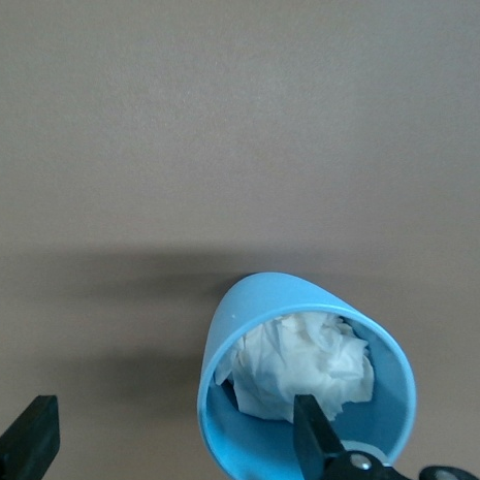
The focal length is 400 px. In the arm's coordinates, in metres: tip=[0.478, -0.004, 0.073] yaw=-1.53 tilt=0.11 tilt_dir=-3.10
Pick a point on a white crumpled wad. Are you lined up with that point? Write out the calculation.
White crumpled wad: pixel (302, 361)
Spot straight below the gripper: (185, 327)
Offset right in the image ≈ 0.054 m
Offset up in the image ≈ 0.011 m (measured in the arm's xy plane; from this camera angle, the point appears below the landing spot)
Image right, in the arm's axes = (cos(yaw), sin(yaw)) = (cos(-1.53), sin(-1.53)) = (0.041, -0.999)
Image up, in the arm's axes = (-sin(yaw), cos(yaw)) = (0.999, 0.041)
Move = offset right * image right + offset up * image up = 0.054 * (0.041, -0.999) + 0.011 * (0.999, 0.041) = (0.013, -0.053) m
Target = tip + move = (0.478, -0.004) + (0.013, -0.053) = (0.491, -0.057) m
Length of the move = sqrt(0.013^2 + (-0.053)^2) = 0.055 m
Lined up (within 0.02 m)? 0.055 >= 0.02, so no
